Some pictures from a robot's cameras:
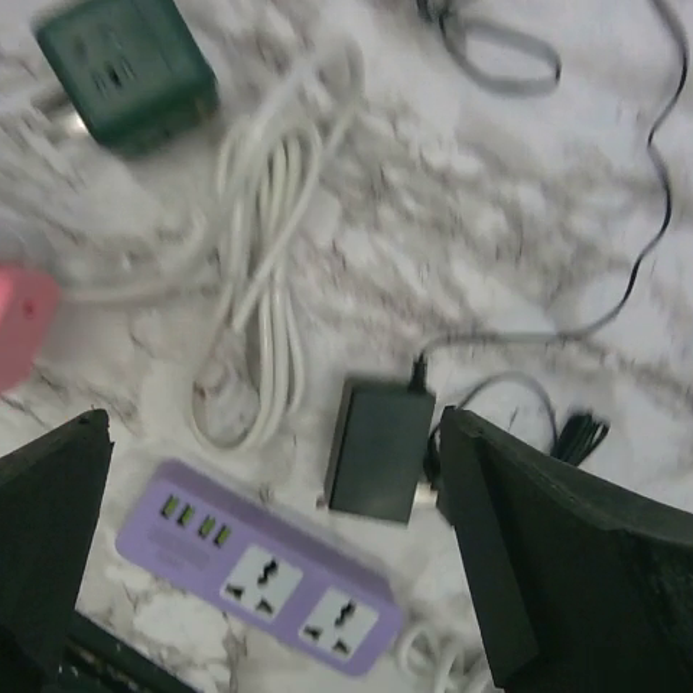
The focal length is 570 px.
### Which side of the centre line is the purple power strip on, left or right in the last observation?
Left

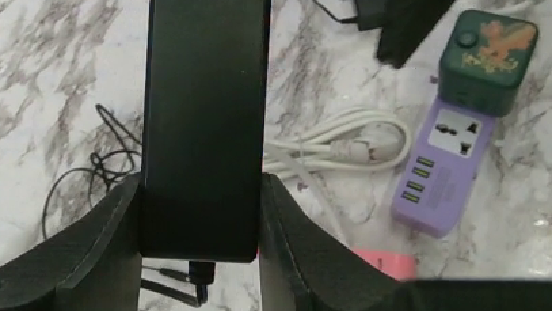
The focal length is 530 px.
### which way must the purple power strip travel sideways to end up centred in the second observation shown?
Left

